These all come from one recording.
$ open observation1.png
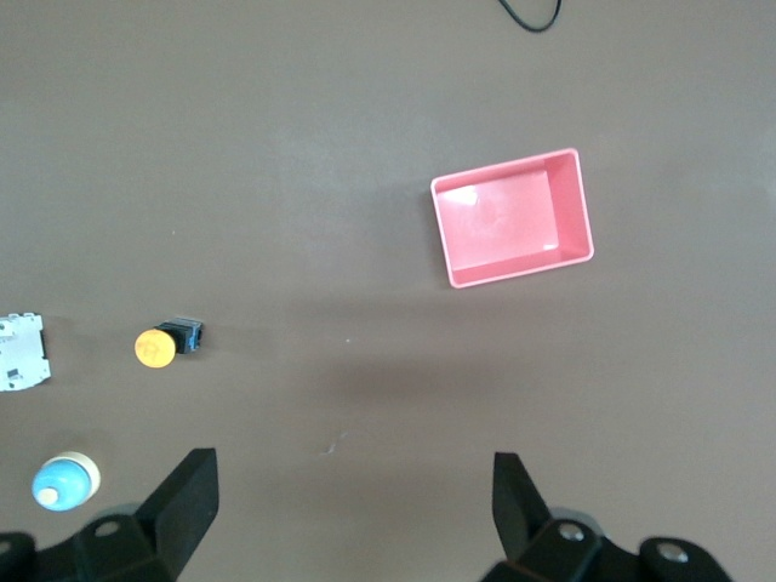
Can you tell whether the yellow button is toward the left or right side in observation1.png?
left

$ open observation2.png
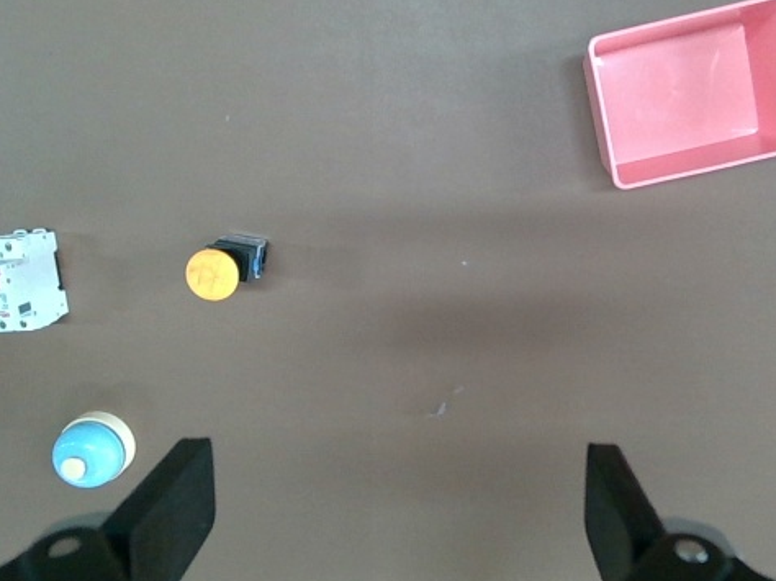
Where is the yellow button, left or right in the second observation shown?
left

